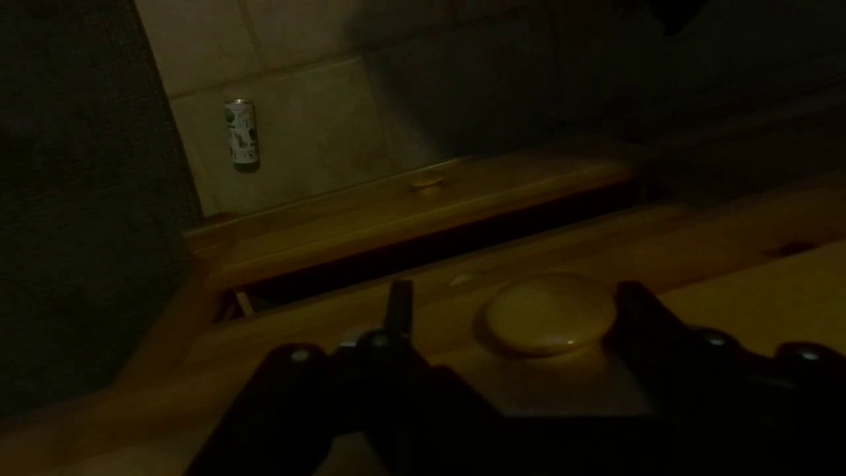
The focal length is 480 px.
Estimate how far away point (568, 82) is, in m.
0.755
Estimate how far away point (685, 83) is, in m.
0.780
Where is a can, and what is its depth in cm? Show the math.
Location: (242, 134)
Edge pixels: (238, 98), (246, 170)
Size in the image = √((246 - 238)² + (170 - 98)²) = 72 px
Actual size ≈ 10.5 cm
Depth = focal length · actual size / size in the image = 480 · 10.5 / 72 = 70.0 cm
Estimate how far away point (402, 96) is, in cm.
73.2
